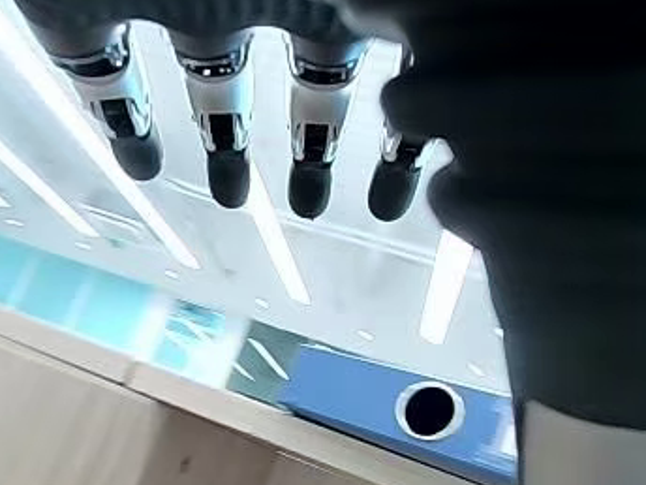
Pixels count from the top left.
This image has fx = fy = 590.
The spot at (x=153, y=134) sits 17.1 cm from the camera.
For the spot at (x=314, y=429) versus the spot at (x=624, y=130), closer to the camera is the spot at (x=624, y=130).
In camera coordinates, the spot at (x=344, y=425) has a depth of 28.5 cm.
Of the two, the spot at (x=149, y=469) and the spot at (x=46, y=455), the one nearest the camera is the spot at (x=46, y=455).
From where the picture was taken, the spot at (x=558, y=322) is about 6.7 cm away.
The spot at (x=558, y=322) and the spot at (x=314, y=429) sit about 23.7 cm from each other.
